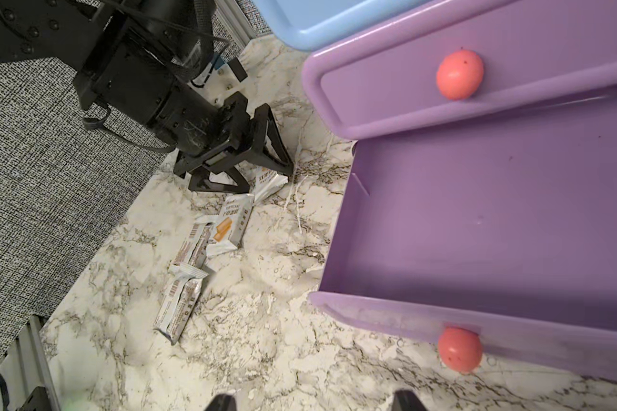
Input: Determine whether the pink round knob seen at (459, 77) is narrower than 10 millimeters. (Y/N)
Output: N
Input: i need the depth for the bottom purple drawer
I need it in millimeters.
Output: Roughly 230 millimeters
